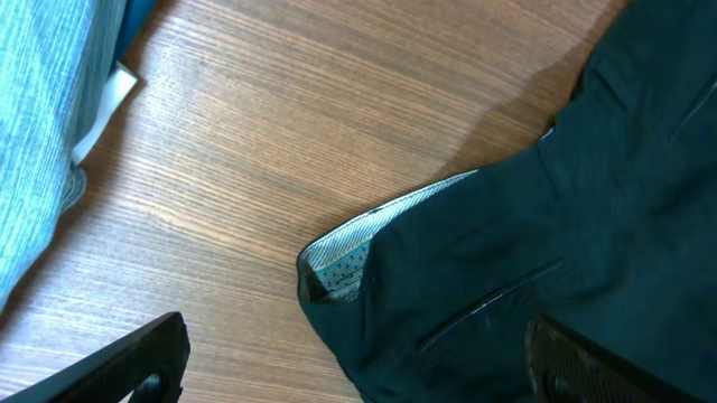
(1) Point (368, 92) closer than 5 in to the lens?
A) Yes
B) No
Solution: B) No
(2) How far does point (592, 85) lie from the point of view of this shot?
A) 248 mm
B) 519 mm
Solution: A) 248 mm
